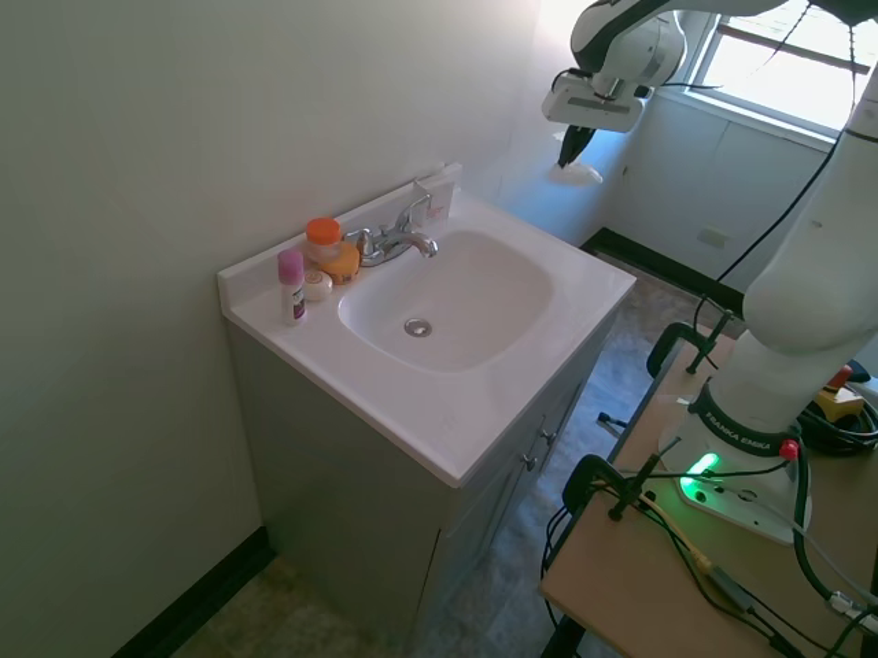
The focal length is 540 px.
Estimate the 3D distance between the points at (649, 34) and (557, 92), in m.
0.187
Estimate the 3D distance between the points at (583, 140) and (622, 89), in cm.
12.6
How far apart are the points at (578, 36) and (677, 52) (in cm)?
15.5
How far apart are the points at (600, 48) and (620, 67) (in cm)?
5.4
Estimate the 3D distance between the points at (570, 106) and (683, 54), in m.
0.209
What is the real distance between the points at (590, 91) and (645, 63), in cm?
15.2
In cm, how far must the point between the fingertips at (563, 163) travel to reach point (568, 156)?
2.7
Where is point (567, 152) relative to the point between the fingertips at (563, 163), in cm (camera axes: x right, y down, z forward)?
0.0, -1.1, -3.5
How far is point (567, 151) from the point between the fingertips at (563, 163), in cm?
3.9
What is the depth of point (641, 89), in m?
0.991
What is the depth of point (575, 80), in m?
0.976
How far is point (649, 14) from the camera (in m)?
0.733
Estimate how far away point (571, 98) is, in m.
0.989
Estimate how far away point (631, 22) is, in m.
0.755
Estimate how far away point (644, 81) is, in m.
0.875
